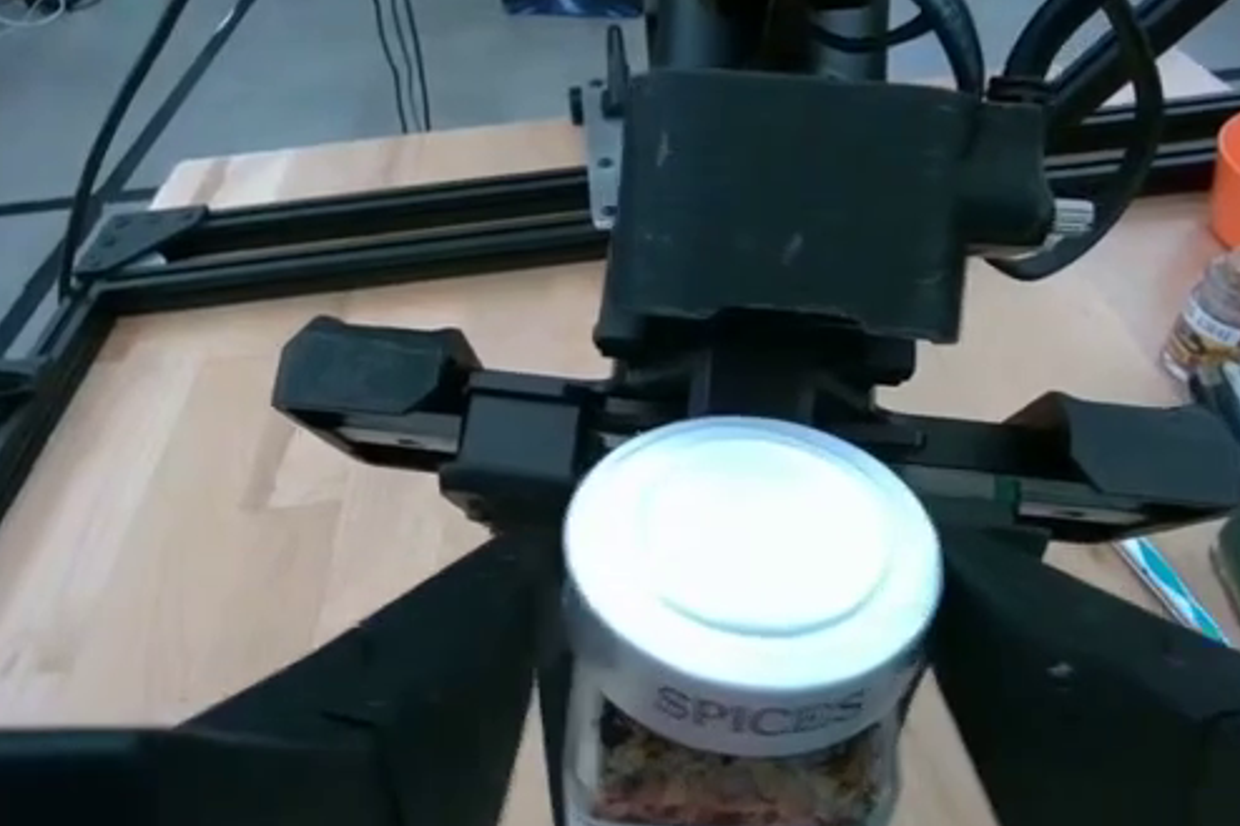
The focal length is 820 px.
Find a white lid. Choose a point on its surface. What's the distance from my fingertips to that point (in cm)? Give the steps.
Where the fingertips would meet: pixel (722, 547), depth ≈ 11.0 cm
White lid: pixel (749, 536), depth ≈ 9.0 cm
Ahead = object depth − fingertip depth = 9.0 − 11.0 = -2.0 cm
Right of the fingertips ≈ 0.1 cm
Down from the fingertips ≈ -0.5 cm
Distance = √(ahead² + right² + down²) = √((-2.0)² + 0.1² + (-0.5)²) = 2.1 cm
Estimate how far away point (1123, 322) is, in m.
0.395
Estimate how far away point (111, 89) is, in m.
2.819
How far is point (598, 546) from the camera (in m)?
0.089
